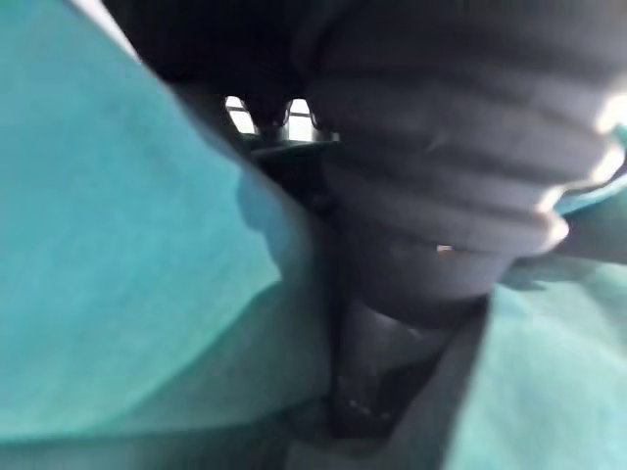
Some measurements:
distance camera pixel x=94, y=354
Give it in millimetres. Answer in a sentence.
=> Relative to the camera, pixel x=94, y=354 sits at a depth of 61 mm.
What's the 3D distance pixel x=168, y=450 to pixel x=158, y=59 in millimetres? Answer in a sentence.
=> Taking depth into account, pixel x=168, y=450 and pixel x=158, y=59 are 134 mm apart.
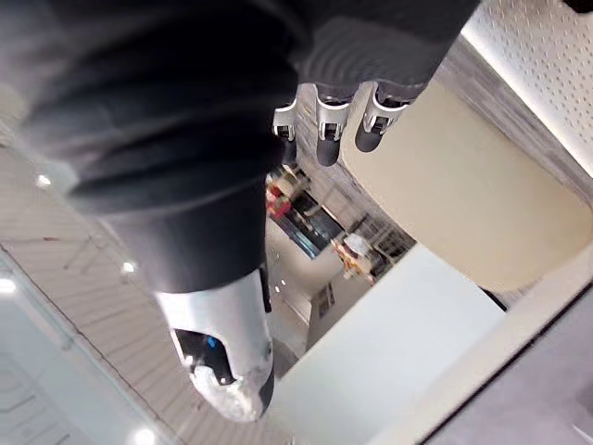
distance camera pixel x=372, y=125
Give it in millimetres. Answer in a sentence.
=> Relative to the camera, pixel x=372, y=125 sits at a depth of 169 mm.
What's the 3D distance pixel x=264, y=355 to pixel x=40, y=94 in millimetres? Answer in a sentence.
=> Taking depth into account, pixel x=264, y=355 and pixel x=40, y=94 are 75 mm apart.
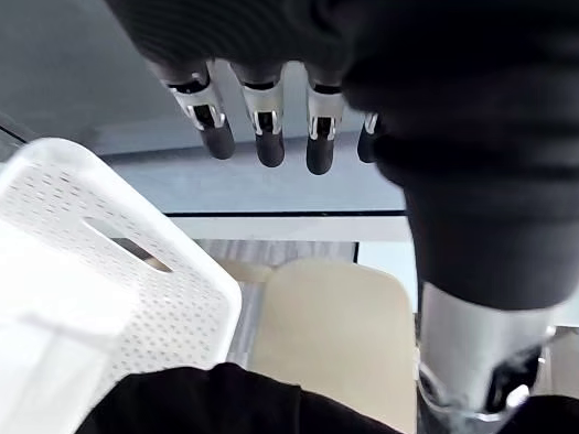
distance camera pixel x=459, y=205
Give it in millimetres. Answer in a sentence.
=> Relative to the camera, pixel x=459, y=205 sits at a depth of 85 mm.
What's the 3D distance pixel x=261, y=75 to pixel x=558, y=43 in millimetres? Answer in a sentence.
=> Taking depth into account, pixel x=261, y=75 and pixel x=558, y=43 are 86 mm apart.
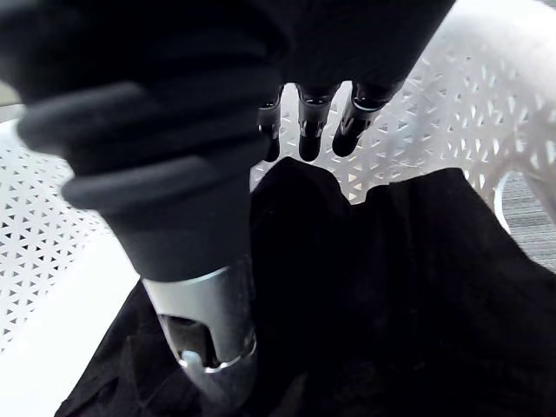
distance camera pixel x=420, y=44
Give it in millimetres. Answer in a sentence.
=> Relative to the camera, pixel x=420, y=44 sits at a depth of 66 mm.
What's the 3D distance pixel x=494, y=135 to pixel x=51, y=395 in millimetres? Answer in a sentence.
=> Taking depth into account, pixel x=494, y=135 and pixel x=51, y=395 are 361 mm apart.
